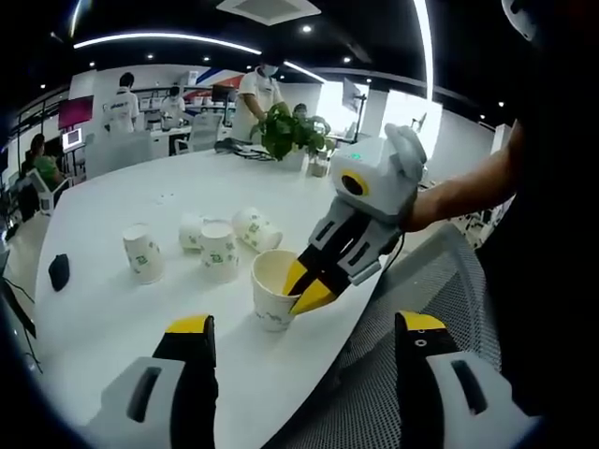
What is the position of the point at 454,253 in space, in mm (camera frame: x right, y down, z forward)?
(229, 45, 234)

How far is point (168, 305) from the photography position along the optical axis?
8.83 inches

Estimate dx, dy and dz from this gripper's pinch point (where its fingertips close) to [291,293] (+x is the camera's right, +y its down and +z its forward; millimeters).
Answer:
(-10, 21, 68)

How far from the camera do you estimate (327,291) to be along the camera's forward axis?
0.171 m

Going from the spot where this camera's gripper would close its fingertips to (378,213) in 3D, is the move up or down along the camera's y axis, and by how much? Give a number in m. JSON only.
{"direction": "up", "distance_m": 0.059}

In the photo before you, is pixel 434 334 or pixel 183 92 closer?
pixel 434 334

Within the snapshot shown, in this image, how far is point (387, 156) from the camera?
139 mm

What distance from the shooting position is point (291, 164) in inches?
36.10

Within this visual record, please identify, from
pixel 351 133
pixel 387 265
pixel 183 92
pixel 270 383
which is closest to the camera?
pixel 270 383

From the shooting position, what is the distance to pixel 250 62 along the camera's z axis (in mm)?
4209

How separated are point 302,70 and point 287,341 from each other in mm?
6372

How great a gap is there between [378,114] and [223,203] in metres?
5.707

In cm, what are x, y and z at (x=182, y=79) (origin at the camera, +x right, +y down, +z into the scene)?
(-321.4, -384.5, 345.9)

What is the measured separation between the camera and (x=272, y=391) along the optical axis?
0.162 meters

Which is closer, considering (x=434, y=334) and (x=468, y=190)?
(x=434, y=334)

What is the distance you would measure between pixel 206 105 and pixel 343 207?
588.7cm

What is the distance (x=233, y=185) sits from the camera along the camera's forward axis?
2.133 ft

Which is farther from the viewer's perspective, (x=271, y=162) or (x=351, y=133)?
(x=351, y=133)

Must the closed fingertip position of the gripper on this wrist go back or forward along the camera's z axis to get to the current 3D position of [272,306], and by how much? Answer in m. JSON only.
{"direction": "forward", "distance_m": 0.069}

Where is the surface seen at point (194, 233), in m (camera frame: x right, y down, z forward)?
(-0.191, 0.017, 0.307)

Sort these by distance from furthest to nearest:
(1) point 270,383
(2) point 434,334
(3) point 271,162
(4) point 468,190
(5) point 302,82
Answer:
(5) point 302,82, (3) point 271,162, (4) point 468,190, (1) point 270,383, (2) point 434,334

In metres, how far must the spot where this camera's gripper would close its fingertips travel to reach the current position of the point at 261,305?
0.097

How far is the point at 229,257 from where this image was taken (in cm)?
28.2

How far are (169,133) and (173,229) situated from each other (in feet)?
8.953

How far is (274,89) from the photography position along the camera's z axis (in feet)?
4.953

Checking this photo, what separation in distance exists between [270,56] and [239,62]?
4.573 m

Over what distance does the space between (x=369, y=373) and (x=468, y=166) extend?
18.957 ft
